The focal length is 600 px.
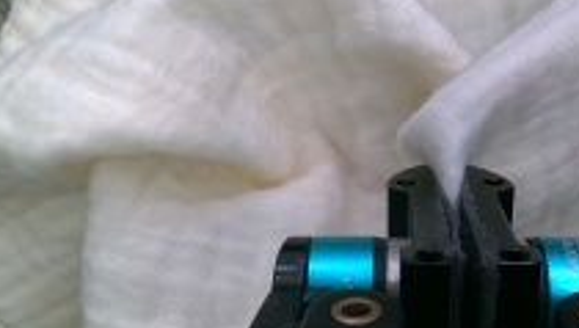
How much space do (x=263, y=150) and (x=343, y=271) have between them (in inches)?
2.29

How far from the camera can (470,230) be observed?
0.085m

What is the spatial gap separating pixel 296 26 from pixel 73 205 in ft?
0.213

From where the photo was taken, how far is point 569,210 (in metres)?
0.126

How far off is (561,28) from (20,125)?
107 millimetres

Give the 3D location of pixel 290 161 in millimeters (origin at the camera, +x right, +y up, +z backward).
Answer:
(1, 1, -142)

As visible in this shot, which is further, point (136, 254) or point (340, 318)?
point (136, 254)

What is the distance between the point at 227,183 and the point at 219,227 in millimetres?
10

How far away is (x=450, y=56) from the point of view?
122 millimetres

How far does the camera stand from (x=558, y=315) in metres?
0.066

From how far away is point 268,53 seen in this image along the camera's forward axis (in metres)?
0.137

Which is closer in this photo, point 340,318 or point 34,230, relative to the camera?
point 340,318

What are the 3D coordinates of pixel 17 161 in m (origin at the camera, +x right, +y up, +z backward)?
(-0.054, 0.000, -0.130)

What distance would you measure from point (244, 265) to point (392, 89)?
0.171 feet

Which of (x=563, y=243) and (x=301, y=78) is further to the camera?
(x=301, y=78)

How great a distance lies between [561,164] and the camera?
0.390 ft

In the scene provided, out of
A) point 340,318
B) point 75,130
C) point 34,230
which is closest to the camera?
point 340,318

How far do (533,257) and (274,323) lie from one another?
35mm

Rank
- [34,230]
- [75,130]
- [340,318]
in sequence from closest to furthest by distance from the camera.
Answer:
1. [340,318]
2. [75,130]
3. [34,230]

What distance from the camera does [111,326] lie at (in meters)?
0.130

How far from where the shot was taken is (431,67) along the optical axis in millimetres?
124

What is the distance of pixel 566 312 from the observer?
0.217 ft

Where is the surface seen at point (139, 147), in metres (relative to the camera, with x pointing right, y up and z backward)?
(-0.029, 0.003, -0.126)
